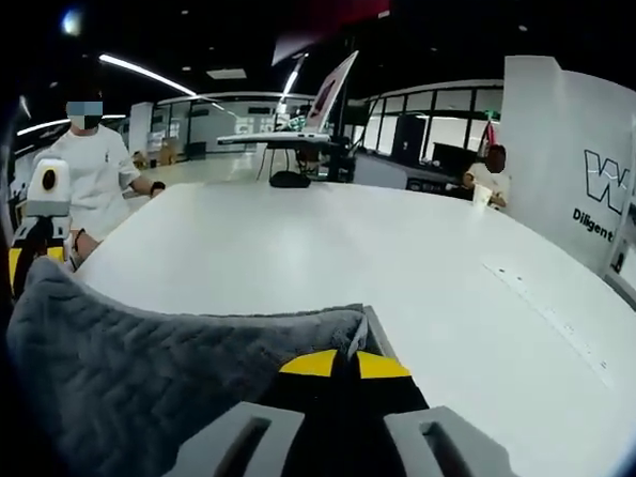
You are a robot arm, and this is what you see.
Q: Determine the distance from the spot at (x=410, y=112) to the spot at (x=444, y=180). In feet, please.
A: 10.3ft
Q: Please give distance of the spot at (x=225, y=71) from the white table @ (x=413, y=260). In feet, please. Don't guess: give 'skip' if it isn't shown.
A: 19.7ft
